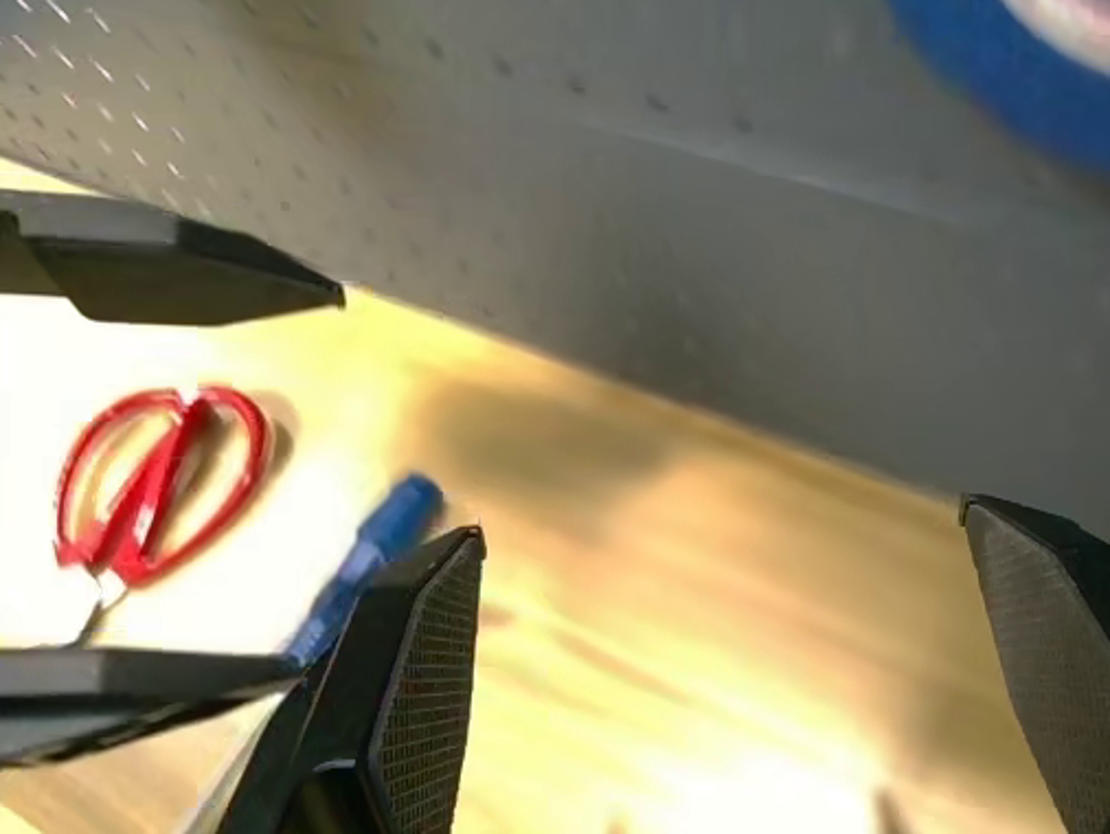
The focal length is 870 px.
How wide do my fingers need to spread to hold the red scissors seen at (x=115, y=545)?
Roughly 9.8 centimeters.
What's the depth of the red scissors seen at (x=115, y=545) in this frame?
Roughly 35.0 centimeters.
